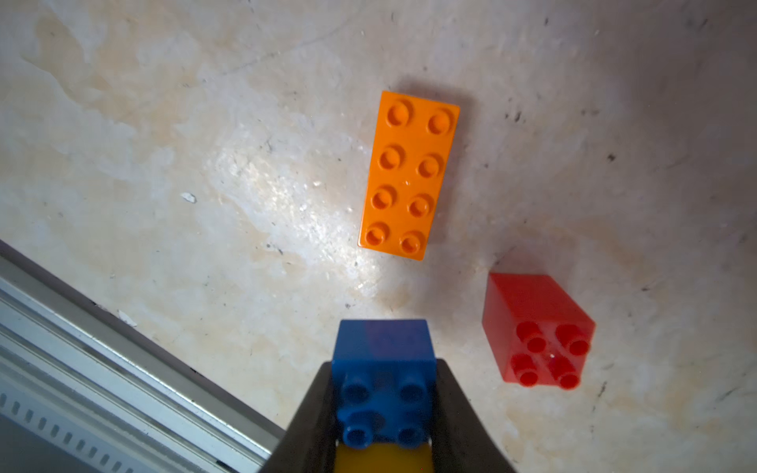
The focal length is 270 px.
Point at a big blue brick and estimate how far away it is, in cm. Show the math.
Location: (385, 362)
Edge pixels: (333, 384), (434, 384)
Apparent span = 434 - 333 = 101 px
True span ≈ 3.0 cm
Depth = focal length * true span / apparent span = 270 * 3.0 / 101 = 8.0 cm
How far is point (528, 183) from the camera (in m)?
0.129
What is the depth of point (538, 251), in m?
0.139
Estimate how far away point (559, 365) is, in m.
0.112
